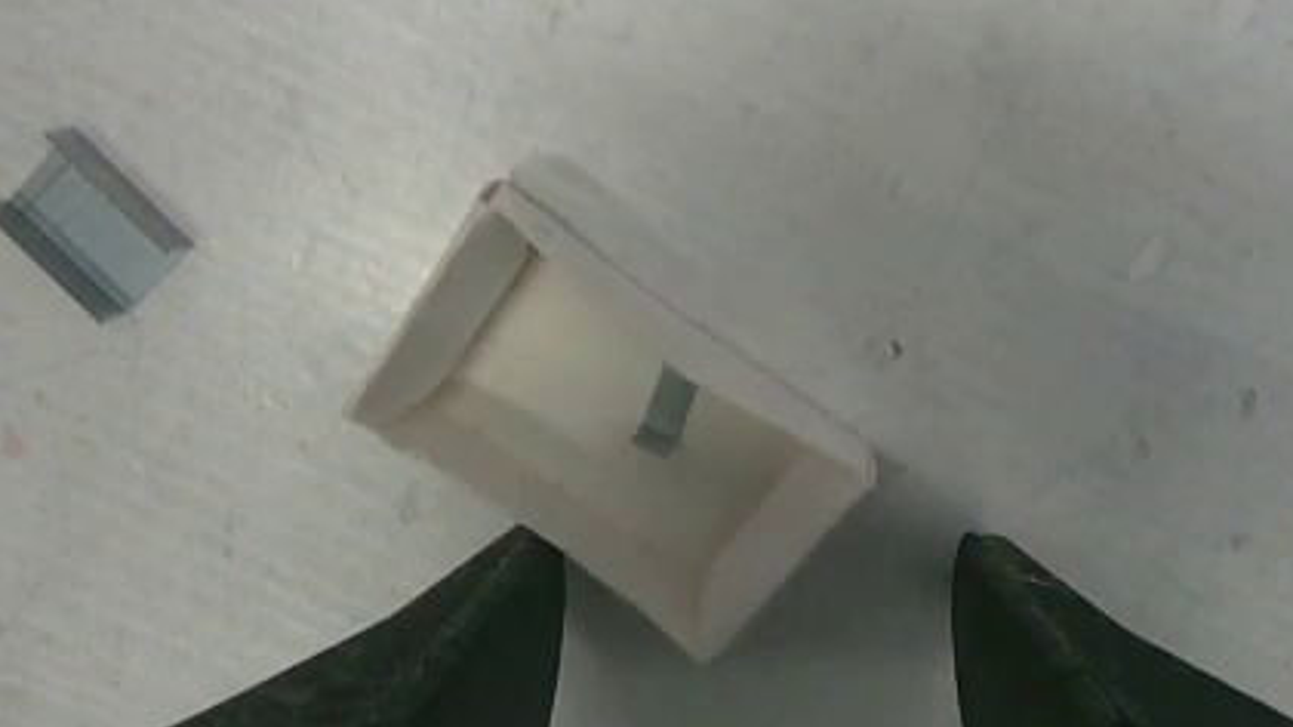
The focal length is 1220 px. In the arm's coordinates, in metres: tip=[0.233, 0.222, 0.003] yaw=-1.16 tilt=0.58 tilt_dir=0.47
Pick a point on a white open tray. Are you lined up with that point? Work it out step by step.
White open tray: pixel (617, 411)
Spot straight below the gripper: (755, 558)
Error right in the picture ≈ -0.017 m
Error up in the picture ≈ 0.018 m
Picture right, in the arm's axes = (cos(yaw), sin(yaw)) = (cos(-1.16), sin(-1.16)) = (0.399, -0.917)
Picture up, in the arm's axes = (-sin(yaw), cos(yaw)) = (0.917, 0.399)
Move = error right × picture right + error up × picture up = -0.017 × (0.399, -0.917) + 0.018 × (0.917, 0.399) = (0.010, 0.023) m
Goal = tip + move = (0.233, 0.222) + (0.010, 0.023) = (0.243, 0.245) m
Length of the move = √(0.010² + 0.023²) = 0.025 m
Lined up (within 0.02 m)? 0.025 ≥ 0.02, so no
